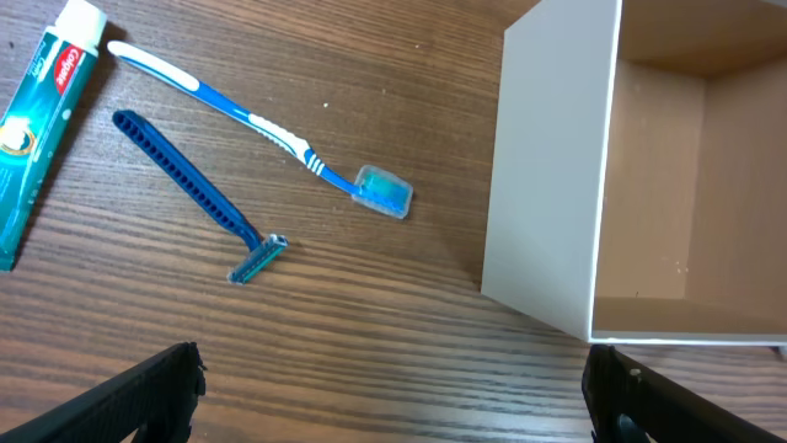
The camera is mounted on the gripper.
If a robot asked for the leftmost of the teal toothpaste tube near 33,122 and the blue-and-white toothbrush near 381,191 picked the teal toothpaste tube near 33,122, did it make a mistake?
no
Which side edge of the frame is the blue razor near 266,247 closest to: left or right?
left
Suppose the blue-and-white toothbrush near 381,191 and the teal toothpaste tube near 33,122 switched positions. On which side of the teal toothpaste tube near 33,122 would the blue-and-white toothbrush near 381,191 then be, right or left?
left
